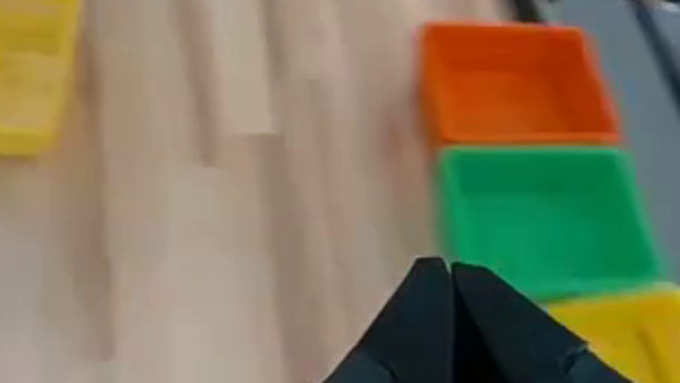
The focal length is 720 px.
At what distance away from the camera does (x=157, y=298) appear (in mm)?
497

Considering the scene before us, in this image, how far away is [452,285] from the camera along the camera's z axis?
0.10 metres

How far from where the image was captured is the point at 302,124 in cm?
58.7

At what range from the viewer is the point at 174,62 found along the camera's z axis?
58.8 cm

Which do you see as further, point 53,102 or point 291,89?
point 291,89

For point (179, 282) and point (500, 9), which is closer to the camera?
point (179, 282)

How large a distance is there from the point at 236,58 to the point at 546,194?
0.28 metres

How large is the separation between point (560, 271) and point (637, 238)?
6.6 centimetres

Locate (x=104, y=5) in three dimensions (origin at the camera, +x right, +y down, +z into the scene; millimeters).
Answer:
(-194, -155, 599)

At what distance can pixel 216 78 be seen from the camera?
59.0cm

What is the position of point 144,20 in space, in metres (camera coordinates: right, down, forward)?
(-0.162, -0.143, 0.601)

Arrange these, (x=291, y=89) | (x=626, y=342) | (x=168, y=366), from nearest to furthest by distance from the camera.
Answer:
(x=168, y=366) → (x=626, y=342) → (x=291, y=89)

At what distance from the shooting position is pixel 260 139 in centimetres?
57.2

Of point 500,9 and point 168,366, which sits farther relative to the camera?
point 500,9

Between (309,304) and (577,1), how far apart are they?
68.41 inches

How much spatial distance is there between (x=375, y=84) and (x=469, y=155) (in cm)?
13.2

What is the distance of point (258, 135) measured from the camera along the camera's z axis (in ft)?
1.88

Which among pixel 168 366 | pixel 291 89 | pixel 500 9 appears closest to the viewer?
pixel 168 366

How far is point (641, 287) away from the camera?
1.662ft

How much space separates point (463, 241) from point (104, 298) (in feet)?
0.81

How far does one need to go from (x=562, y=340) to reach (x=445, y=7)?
2.103ft

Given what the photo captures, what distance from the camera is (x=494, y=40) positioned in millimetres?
605

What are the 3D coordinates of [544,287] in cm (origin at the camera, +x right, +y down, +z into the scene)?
(14.9, 6.9, 51.2)
